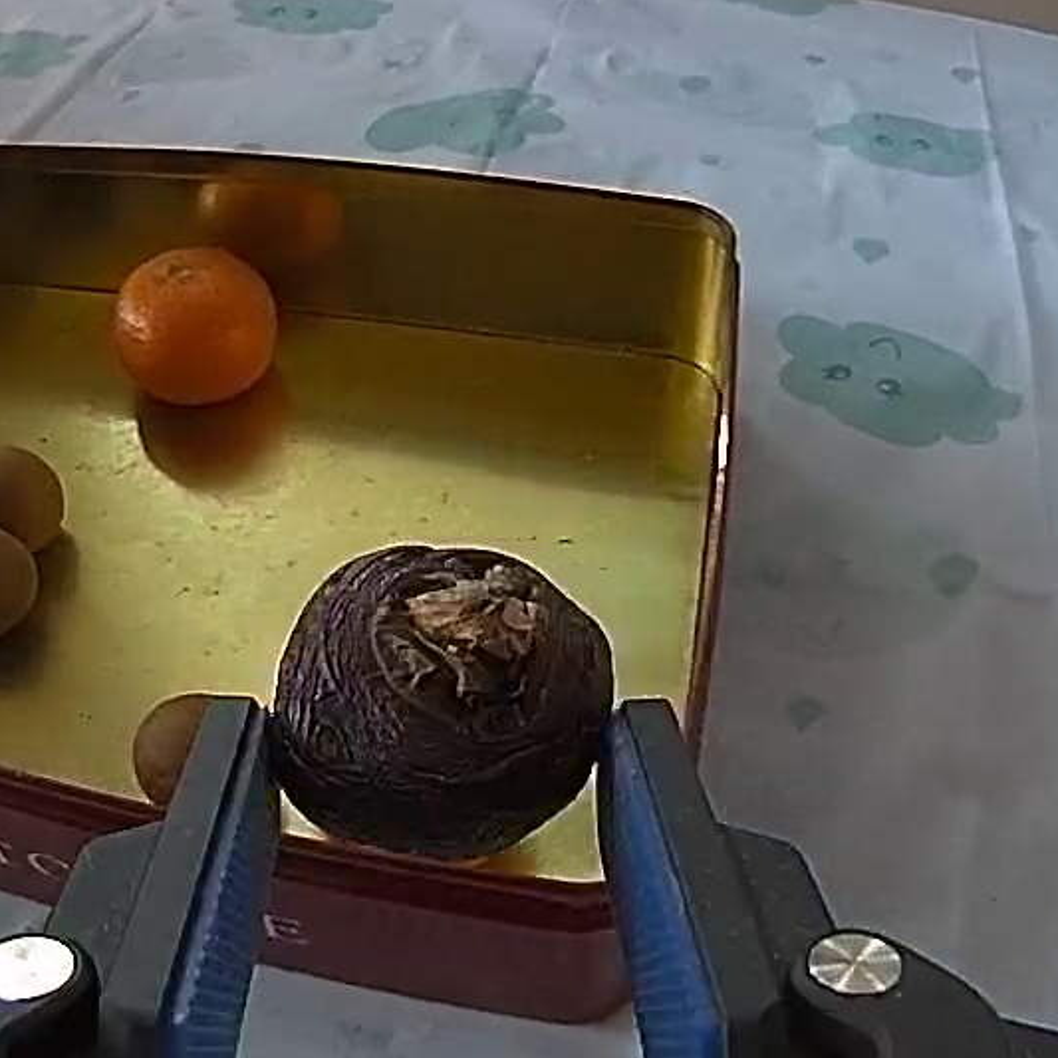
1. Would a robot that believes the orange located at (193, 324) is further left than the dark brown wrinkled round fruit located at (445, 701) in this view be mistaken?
no
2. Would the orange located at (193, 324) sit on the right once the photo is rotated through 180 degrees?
yes
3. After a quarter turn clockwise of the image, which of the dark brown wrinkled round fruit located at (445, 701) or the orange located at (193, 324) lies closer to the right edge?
the orange
